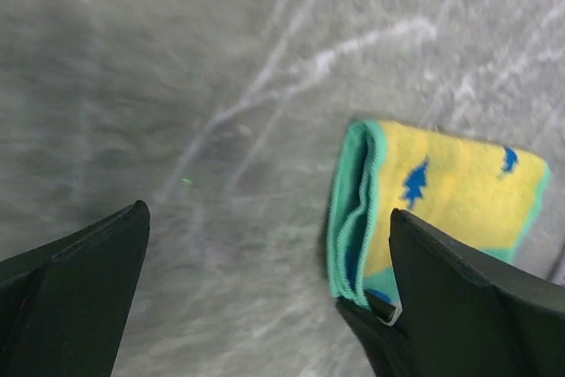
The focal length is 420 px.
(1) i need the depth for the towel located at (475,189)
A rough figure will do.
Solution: 0.33 meters
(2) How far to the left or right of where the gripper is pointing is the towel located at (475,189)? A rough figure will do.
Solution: Right by 0.16 meters
